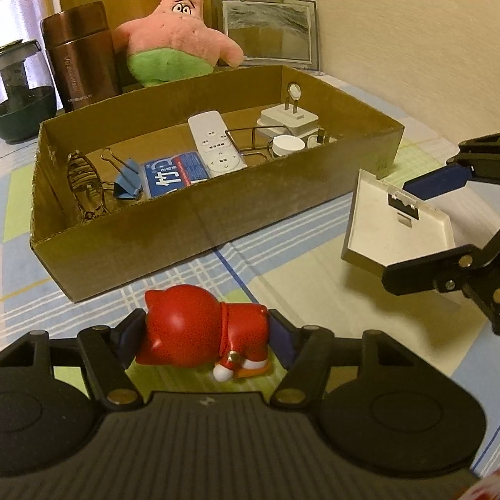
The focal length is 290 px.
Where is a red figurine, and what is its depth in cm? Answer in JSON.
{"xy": [192, 330], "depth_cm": 12.7}
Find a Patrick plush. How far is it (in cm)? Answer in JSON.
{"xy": [170, 44], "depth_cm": 37.4}
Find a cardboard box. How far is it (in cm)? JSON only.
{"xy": [91, 257], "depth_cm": 16.4}
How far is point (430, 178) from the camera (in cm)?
15.7
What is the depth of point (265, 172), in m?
0.179
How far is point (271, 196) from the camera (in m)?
0.199
